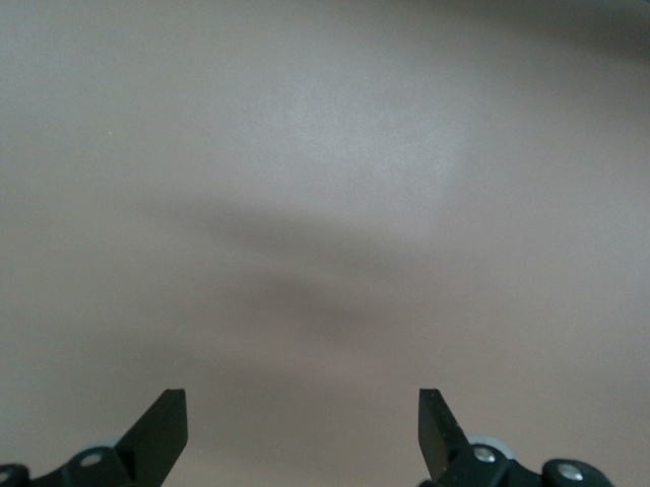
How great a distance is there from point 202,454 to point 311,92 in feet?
1.54

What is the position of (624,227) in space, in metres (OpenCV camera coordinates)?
(0.341, -0.023, 0.450)

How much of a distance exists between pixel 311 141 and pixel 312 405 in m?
0.32

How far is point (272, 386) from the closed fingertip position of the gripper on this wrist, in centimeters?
35.1

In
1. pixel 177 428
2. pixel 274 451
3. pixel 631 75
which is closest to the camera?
pixel 177 428

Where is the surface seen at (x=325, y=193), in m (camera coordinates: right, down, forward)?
(-0.003, -0.062, 0.448)

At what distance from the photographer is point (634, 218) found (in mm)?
448

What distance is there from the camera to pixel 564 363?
0.48 m

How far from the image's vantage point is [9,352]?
0.49 metres

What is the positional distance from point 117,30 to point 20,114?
14.5 cm

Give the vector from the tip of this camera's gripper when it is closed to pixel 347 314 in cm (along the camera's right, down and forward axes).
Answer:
(3.4, 1.7, 31.0)

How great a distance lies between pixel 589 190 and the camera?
1.453 feet

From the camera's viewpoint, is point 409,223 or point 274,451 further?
point 274,451

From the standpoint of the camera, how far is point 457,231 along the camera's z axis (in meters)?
0.45

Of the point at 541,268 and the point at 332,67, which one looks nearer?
the point at 332,67

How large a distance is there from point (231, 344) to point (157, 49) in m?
0.35

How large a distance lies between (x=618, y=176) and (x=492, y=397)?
29.9 centimetres

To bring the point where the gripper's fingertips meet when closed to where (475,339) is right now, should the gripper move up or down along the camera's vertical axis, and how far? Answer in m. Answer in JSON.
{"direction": "down", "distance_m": 0.049}

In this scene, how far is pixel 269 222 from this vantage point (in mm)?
456

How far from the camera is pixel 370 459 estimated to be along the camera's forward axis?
1.668 feet

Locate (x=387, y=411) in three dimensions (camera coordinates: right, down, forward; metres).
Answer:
(0.075, 0.207, 0.496)

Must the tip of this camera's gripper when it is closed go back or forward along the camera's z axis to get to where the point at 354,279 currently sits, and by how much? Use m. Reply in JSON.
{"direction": "forward", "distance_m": 0.302}

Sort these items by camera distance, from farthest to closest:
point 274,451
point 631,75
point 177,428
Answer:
point 274,451 → point 631,75 → point 177,428

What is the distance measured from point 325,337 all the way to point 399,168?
218mm

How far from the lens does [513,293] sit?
18.36 inches

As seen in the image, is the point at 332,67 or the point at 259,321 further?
the point at 259,321

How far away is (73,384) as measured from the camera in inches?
19.54
